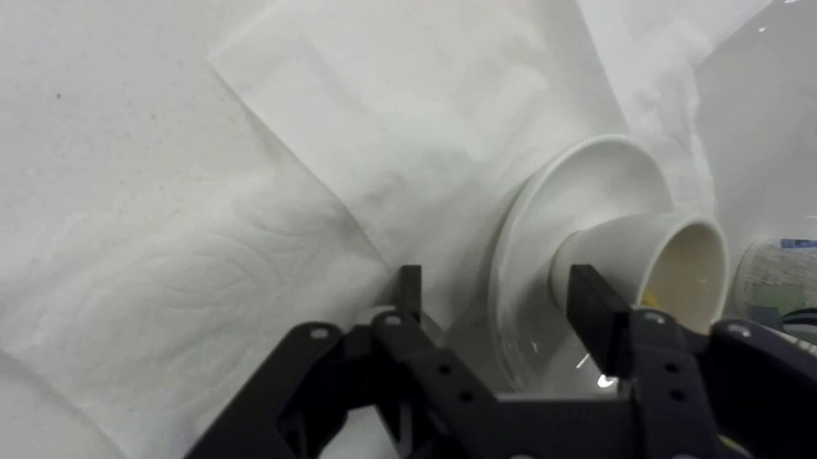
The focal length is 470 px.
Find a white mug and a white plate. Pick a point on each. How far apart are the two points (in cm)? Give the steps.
White mug: pixel (679, 278), depth ≈ 19.7 cm
White plate: pixel (600, 183), depth ≈ 20.6 cm
Difference across the image ≈ 5.0 cm
Depth difference = 20.6 - 19.7 = 0.9 cm
Total distance = √(difference across the image² + depth difference²) = √(5.0² + 0.9²) = 5.1 cm
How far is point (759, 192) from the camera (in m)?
0.309
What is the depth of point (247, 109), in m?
0.127
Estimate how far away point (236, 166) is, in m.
0.128
